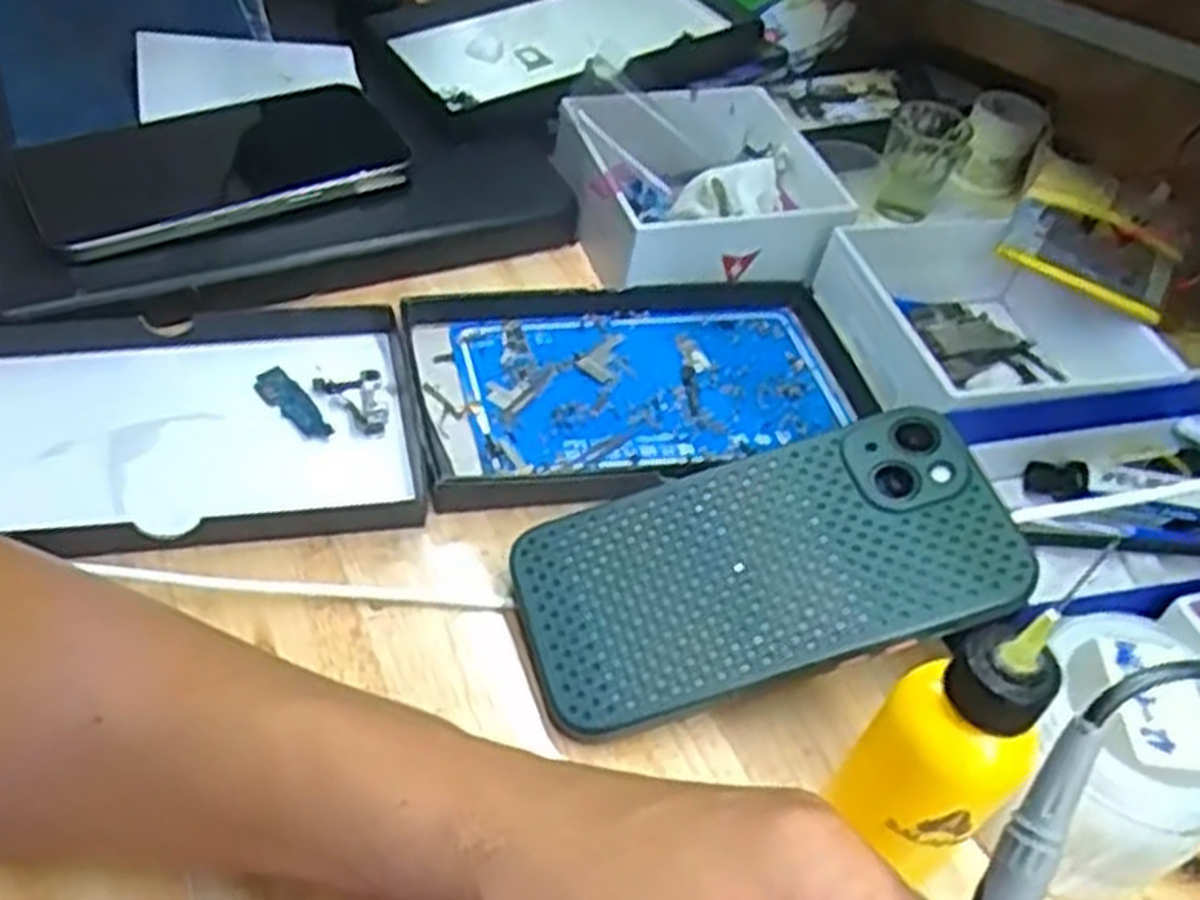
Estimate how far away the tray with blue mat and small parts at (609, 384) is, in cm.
42.4
